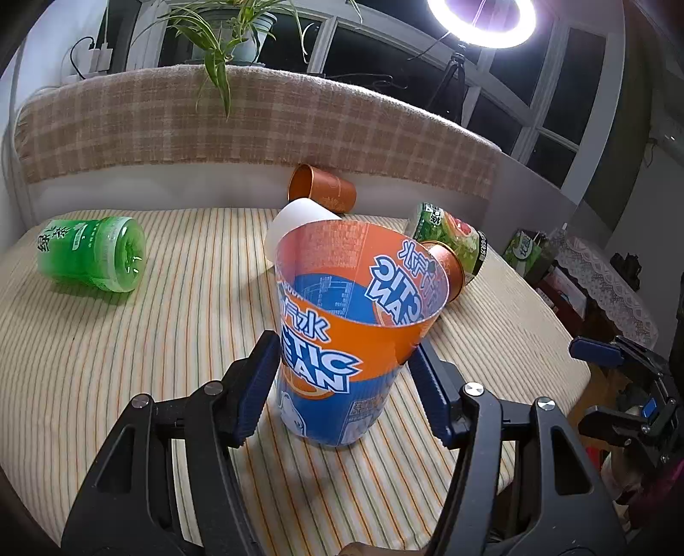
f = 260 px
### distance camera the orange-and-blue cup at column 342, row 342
3.1 inches

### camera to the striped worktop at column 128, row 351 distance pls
5.6 inches

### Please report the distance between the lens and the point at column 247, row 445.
5.1 inches

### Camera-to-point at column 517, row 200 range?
24.3 inches

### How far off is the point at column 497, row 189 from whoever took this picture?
21.8 inches

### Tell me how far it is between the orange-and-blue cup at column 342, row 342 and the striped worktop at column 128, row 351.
7.0 inches

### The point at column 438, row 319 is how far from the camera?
10.7 inches

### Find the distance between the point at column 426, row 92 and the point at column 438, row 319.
51.5 inches

